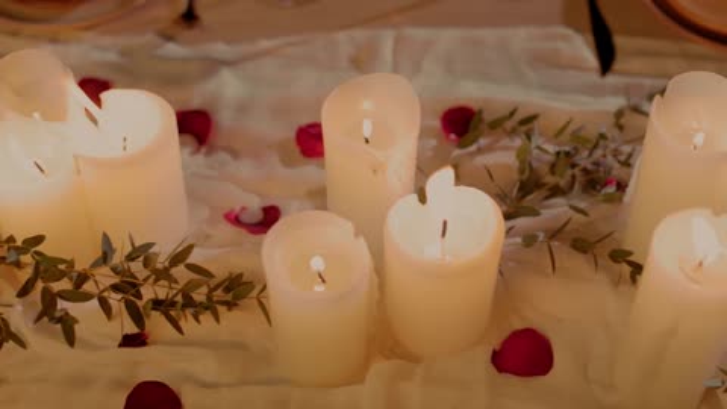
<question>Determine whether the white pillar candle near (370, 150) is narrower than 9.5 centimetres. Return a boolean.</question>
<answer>true</answer>
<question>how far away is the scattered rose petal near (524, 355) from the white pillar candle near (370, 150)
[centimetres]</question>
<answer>16.2</answer>
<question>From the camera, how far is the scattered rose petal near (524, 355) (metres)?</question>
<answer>0.935</answer>
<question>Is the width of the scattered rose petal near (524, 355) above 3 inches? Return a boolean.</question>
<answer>false</answer>
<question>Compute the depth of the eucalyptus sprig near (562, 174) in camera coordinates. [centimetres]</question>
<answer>102.0</answer>
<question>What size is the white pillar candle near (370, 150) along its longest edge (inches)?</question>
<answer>4.9</answer>
